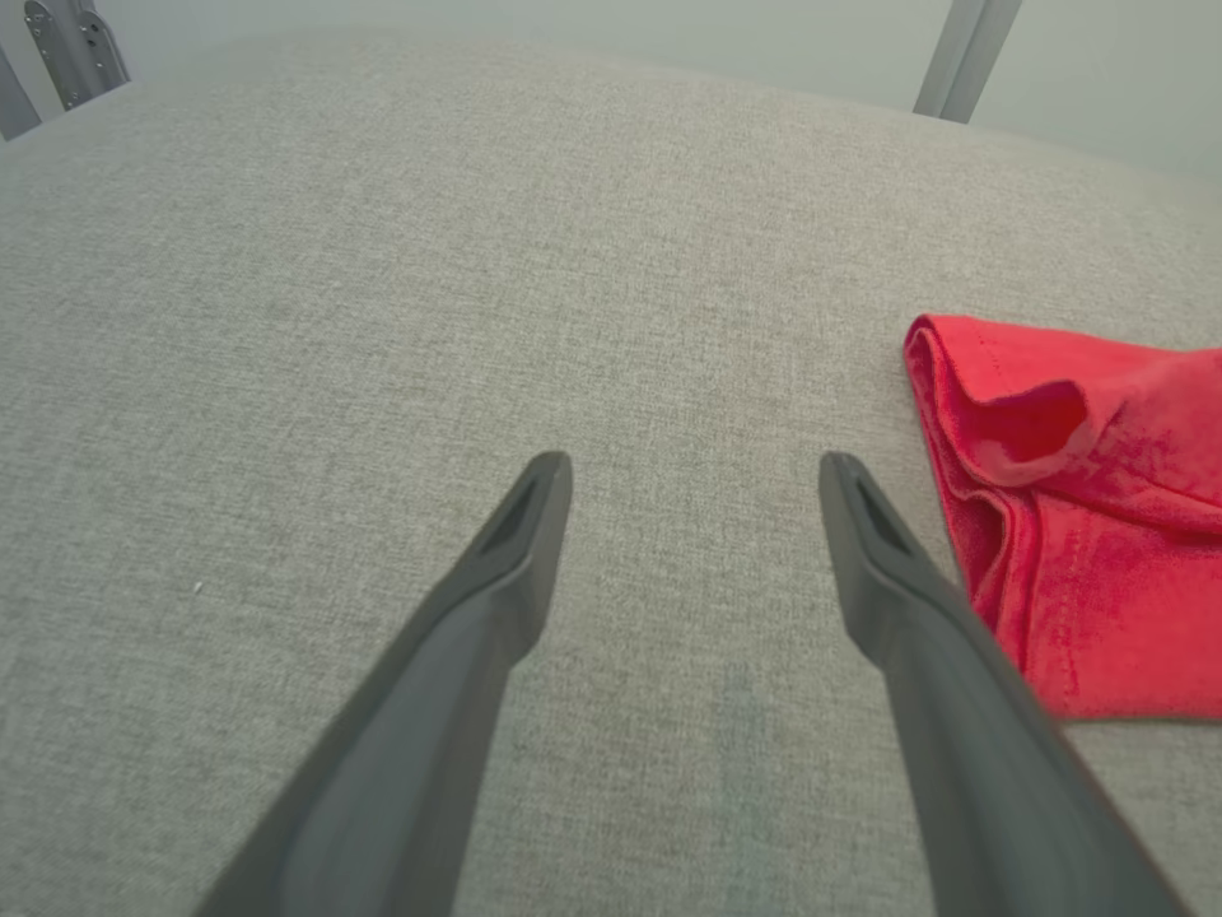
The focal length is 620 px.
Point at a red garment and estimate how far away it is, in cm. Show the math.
Position in the image: (1216, 504)
Edges: (1195, 716), (1200, 352)
Size in pixels = √((1200 - 1195)² + (716 - 352)²) = 364 px
True size ≈ 9.3 cm
Distance from the camera = focal length · true size / size in pixels = 620 · 9.3 / 364 = 15.8 cm
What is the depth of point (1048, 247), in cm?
27.0
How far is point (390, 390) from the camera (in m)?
0.173
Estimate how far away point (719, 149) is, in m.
0.295
